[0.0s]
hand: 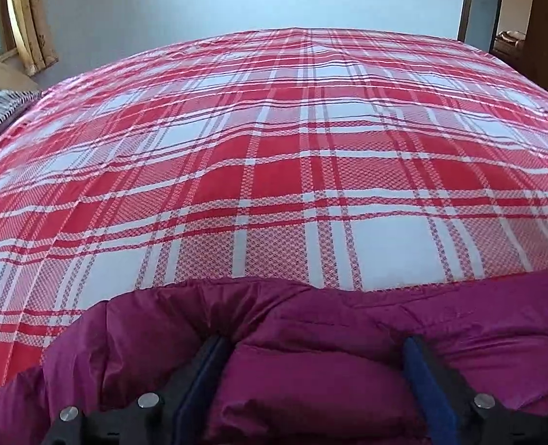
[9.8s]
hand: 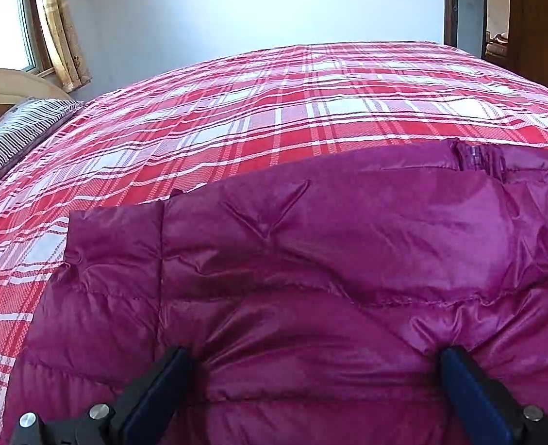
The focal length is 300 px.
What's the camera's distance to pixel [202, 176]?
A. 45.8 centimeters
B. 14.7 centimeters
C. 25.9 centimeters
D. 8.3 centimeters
C
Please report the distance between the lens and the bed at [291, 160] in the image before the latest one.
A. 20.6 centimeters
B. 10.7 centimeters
A
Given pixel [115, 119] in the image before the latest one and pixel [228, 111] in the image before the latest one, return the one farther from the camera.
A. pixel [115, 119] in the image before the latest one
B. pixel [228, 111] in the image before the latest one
A
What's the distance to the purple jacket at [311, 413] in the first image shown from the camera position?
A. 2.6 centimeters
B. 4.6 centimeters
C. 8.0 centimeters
C
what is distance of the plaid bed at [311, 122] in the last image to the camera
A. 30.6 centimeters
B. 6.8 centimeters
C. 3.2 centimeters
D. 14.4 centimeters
A
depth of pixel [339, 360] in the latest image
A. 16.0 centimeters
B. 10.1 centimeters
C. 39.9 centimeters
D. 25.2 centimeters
B
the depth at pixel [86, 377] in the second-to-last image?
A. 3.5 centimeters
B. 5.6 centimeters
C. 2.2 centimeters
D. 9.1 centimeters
D
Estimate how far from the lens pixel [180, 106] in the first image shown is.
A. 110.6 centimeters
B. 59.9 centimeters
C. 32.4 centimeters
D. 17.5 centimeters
C
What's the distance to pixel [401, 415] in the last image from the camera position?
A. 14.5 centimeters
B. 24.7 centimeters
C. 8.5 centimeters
C
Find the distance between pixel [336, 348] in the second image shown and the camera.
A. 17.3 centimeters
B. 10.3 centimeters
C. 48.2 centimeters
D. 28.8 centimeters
B
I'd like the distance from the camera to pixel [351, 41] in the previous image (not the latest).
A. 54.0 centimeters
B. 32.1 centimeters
A
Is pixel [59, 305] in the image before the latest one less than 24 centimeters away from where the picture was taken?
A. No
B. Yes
B
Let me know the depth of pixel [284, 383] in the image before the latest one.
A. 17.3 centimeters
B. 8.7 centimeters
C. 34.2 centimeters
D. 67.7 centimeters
B
